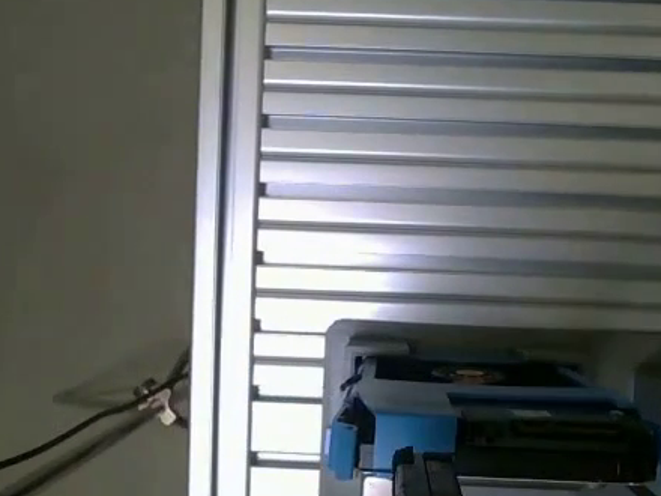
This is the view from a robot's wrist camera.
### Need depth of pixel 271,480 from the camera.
Roughly 34.4 centimetres.

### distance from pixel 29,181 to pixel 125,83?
Roughly 27.3 centimetres.

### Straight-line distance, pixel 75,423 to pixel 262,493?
Roughly 98.2 centimetres.

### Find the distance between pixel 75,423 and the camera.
Roughly 118.5 centimetres.

